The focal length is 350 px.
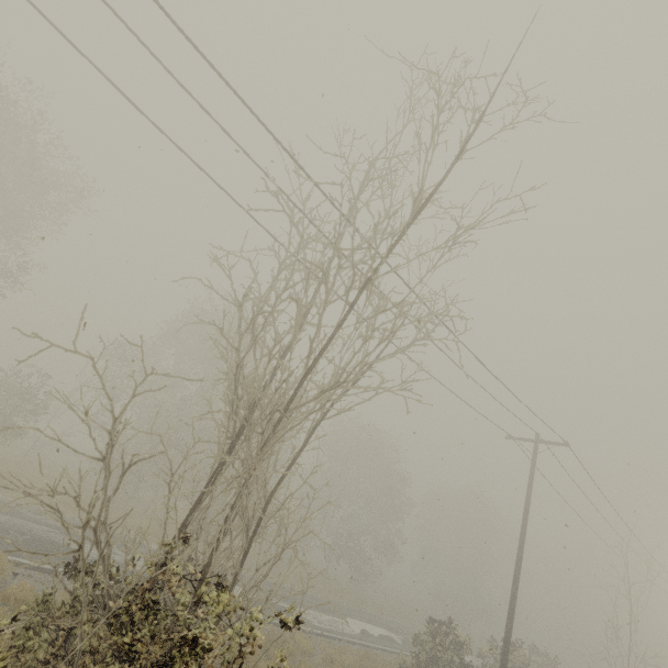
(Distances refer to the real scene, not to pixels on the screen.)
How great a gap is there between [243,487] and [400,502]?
112 ft

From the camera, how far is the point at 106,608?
6458 millimetres

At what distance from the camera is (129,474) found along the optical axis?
24496 mm

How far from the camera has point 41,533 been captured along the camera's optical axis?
13274 millimetres

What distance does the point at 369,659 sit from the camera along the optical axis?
15.8 m

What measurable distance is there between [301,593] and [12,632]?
18.2ft

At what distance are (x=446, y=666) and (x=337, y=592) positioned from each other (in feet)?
50.4

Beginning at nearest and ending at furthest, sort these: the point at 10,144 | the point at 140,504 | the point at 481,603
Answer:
1. the point at 10,144
2. the point at 140,504
3. the point at 481,603

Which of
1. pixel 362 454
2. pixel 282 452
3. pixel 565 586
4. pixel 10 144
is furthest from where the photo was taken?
pixel 565 586

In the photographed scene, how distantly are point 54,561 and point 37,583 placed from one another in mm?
1525

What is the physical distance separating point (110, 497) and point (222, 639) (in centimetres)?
465

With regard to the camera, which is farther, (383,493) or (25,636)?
(383,493)

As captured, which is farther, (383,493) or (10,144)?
(383,493)

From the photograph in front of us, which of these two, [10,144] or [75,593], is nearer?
[75,593]

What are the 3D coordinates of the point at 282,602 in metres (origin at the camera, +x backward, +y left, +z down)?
(-18.91, 2.77, 14.56)

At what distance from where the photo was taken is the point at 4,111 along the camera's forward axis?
18361 millimetres

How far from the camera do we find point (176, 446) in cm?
2495
